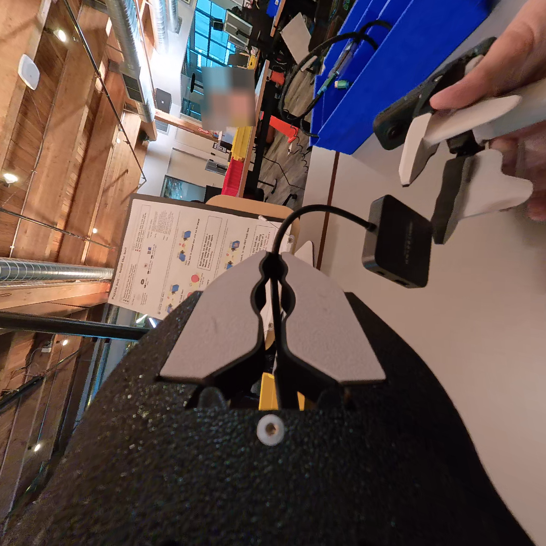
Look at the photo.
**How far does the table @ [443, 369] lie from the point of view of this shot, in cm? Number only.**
25.9

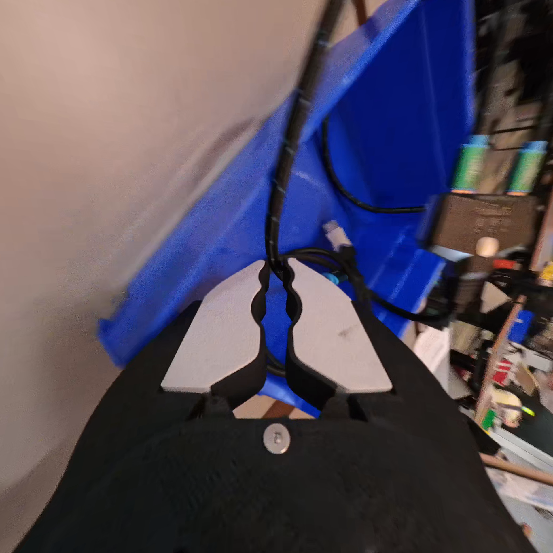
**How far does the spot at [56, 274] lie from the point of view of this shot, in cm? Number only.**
14.0

